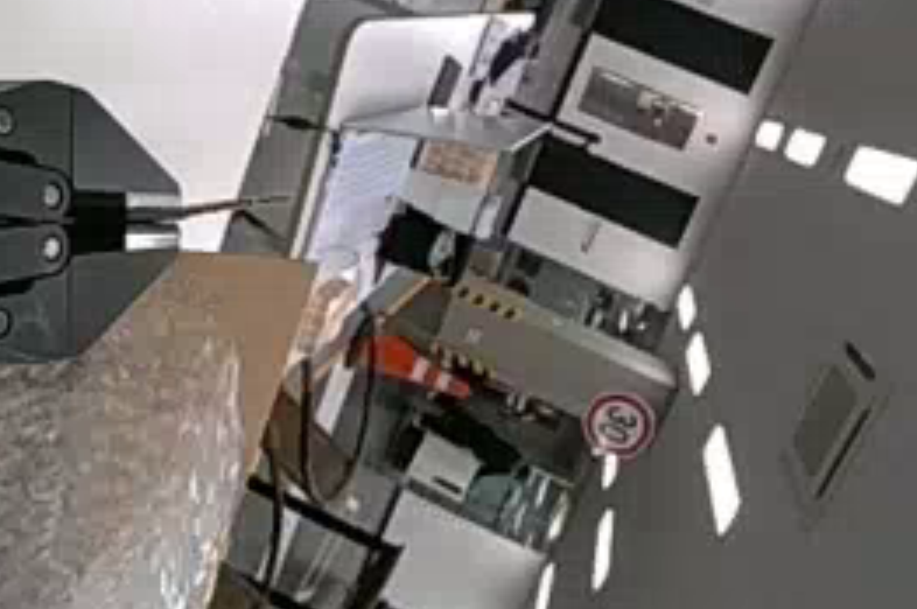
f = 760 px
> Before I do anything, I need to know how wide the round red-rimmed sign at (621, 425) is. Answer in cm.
Roughly 45 centimeters.
